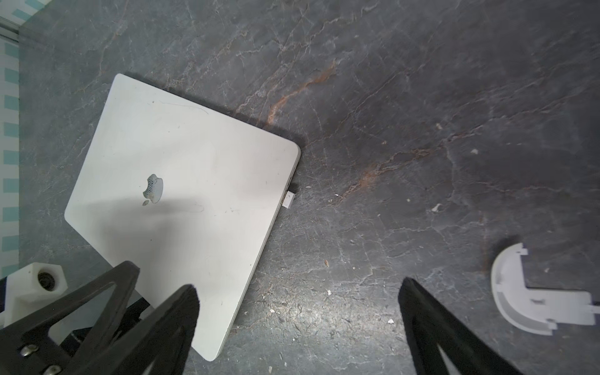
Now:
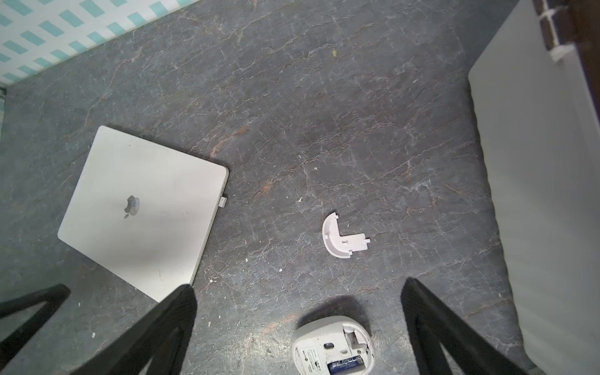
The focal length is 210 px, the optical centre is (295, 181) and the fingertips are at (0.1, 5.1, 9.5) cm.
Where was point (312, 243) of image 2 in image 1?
[458, 288]
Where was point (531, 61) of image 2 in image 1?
out of view
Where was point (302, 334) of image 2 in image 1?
out of view
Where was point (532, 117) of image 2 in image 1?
out of view
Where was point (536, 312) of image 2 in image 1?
out of view
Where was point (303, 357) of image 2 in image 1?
out of view
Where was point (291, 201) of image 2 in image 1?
[416, 208]
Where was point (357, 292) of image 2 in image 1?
out of view
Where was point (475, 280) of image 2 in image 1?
out of view
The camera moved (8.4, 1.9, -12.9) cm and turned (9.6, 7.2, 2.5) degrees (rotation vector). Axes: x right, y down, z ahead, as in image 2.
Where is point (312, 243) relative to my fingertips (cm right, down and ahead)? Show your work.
Same point in image 1: (458, 288)
Lens distortion: small
Corrected for the turn = (458, 288) rotated by (-9.6, -7.2, -2.5) degrees = (438, 317)
Shift in x = 438 - 312 = 126 px
Pixels from centre = 438 - 295 = 143 px
Depth = (focal length * move right - pixels from centre * move ahead) / shift = (210 * 8.4 - 143 * (-12.9)) / 126 = (1764 - (-1844.7)) / 126 = 3608.7 / 126 = 28.6 cm
Right of the camera ≈ 2.3 cm
Down from the camera ≈ 7.8 cm
Offset = (right, down, depth) - fingertips = (2.3, 7.8, 28.6) - (0.1, 5.1, 9.5) = (2.2, 2.7, 19.1) cm
Is that point where the fingertips would close? no
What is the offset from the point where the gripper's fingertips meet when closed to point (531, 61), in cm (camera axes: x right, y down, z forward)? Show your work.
Same point in image 1: out of view, so can't triangulate
Depth by eye ≈ 16.5 cm
Right of the camera ≈ 18.7 cm
Down from the camera ≈ -8.8 cm
Offset = (right, down, depth) - fingertips = (18.7, -8.8, 16.5) - (0.1, 5.1, 9.5) = (18.6, -13.9, 7.0) cm
Is that point where the fingertips would close? no
